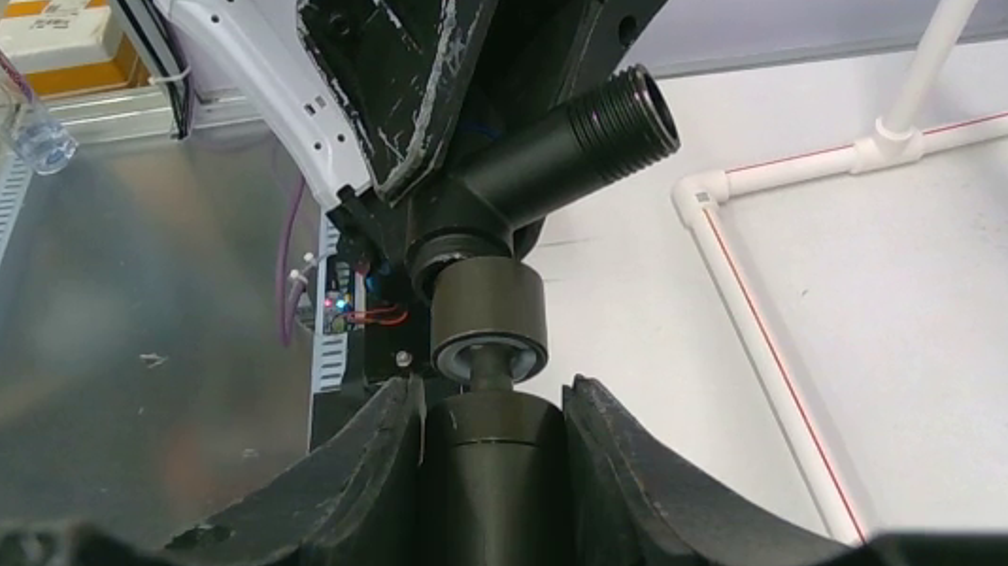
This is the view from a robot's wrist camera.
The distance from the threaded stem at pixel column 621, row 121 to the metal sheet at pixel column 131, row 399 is 61.9 cm.
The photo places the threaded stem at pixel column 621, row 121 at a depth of 14.2 cm.
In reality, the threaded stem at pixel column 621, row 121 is 1.8 cm wide.
